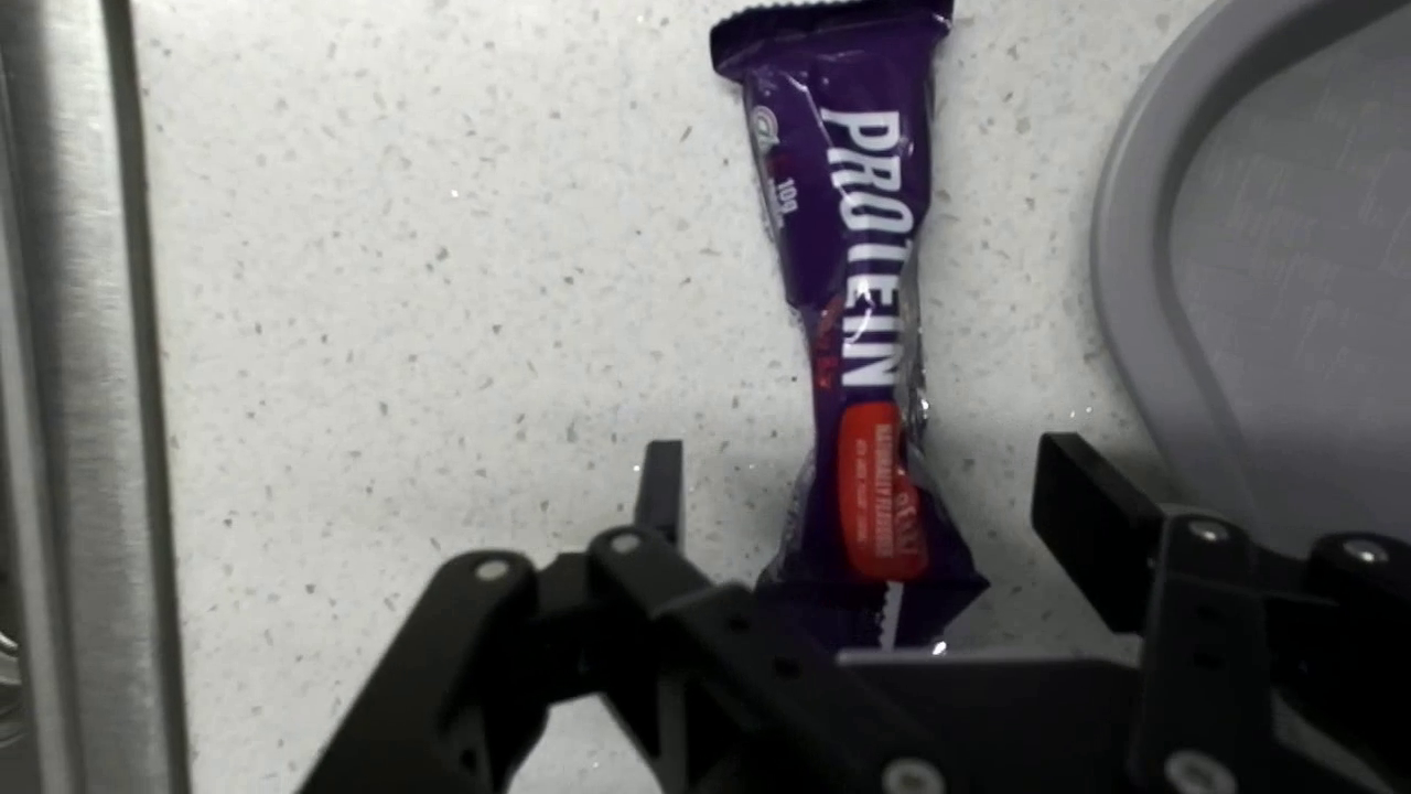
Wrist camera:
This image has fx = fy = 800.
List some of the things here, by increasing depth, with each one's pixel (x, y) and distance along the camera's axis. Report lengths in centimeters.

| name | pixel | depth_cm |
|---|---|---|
| purple protein bar | [837, 98] | 15.8 |
| gray plastic tray | [1251, 240] | 17.3 |
| stainless steel sink | [90, 698] | 22.1 |

